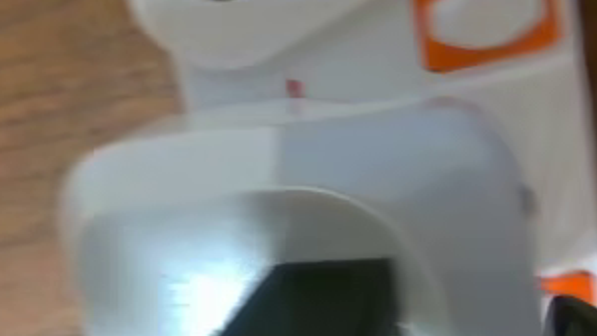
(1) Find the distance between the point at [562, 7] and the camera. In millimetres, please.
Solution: 105
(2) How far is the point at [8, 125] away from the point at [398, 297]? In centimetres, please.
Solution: 11.8
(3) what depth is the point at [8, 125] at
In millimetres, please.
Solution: 156
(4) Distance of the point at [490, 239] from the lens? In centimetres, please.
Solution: 8.1
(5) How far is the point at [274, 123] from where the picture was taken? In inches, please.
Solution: 3.6
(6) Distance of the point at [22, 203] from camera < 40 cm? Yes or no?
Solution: yes
